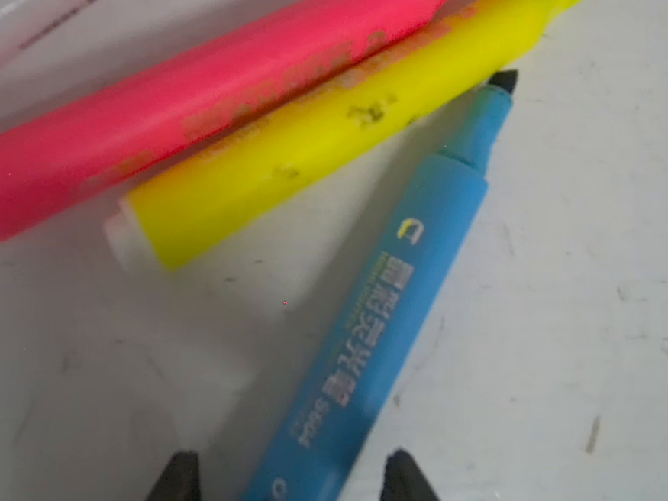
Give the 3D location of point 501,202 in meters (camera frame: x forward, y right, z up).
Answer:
(0.122, 0.038, 0.011)

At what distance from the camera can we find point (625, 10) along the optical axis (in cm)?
13.2

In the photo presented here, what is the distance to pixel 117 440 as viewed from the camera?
0.097 meters

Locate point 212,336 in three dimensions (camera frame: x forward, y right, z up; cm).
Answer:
(10.2, -2.4, -1.5)

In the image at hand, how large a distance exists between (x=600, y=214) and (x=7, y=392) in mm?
132

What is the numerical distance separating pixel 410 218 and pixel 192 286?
45 millimetres

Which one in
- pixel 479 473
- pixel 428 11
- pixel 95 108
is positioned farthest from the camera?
pixel 479 473

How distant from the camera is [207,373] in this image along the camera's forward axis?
0.334 ft

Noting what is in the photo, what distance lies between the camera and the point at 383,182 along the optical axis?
0.367 ft

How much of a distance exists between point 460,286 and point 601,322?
38 mm

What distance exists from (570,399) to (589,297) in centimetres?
2.3

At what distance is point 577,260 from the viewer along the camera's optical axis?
0.129m

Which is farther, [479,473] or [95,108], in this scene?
[479,473]

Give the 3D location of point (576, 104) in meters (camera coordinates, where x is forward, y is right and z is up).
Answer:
(0.128, 0.058, 0.034)

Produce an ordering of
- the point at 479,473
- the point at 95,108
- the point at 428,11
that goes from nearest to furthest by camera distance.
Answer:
the point at 95,108
the point at 428,11
the point at 479,473

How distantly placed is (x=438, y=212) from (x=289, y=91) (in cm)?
3.7

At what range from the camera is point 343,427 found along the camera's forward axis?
100 mm

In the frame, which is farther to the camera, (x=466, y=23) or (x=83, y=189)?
(x=466, y=23)

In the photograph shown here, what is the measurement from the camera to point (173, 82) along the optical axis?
0.279ft

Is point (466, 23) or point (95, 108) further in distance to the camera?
point (466, 23)

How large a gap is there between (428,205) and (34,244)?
7.4cm

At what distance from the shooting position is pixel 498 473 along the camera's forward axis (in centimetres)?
12.4

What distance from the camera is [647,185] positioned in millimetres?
135
